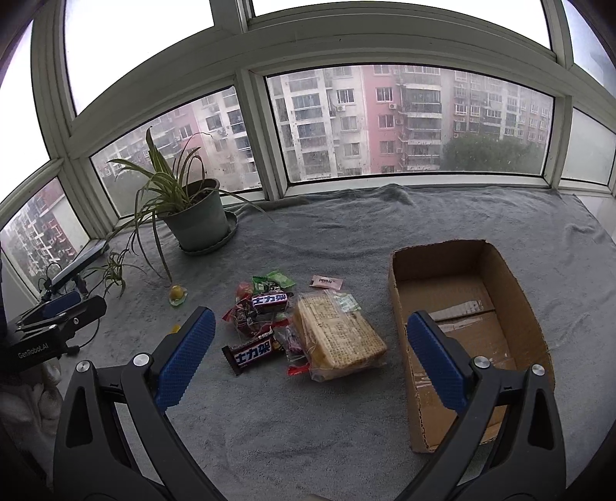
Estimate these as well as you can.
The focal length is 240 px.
Quick one: depth of the empty cardboard box at [462, 269]? In centimeters, please.
31.9 cm
Which one's further back, pixel [456, 254] or pixel [496, 164]?
pixel [496, 164]
What distance is pixel [277, 259] from the camera at? In centimeters, please.
43.1 cm
depth of pixel [476, 129] relative to pixel [277, 54], how much more
In centimeters, please.
10.6 cm
What depth does the camera see pixel [230, 155] at? In centimeters, please.
55.9 cm
